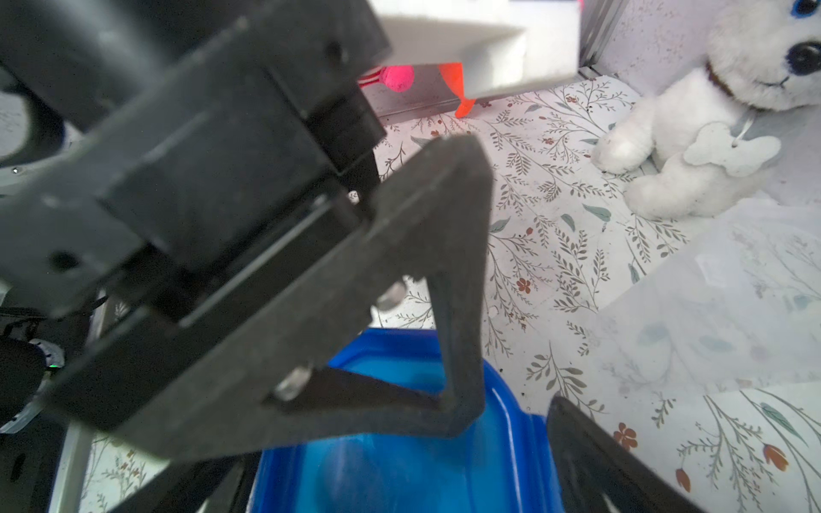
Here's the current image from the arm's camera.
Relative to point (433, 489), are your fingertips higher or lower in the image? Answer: higher
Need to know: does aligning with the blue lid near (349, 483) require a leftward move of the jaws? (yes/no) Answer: yes
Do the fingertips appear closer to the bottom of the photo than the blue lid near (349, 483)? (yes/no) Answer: no
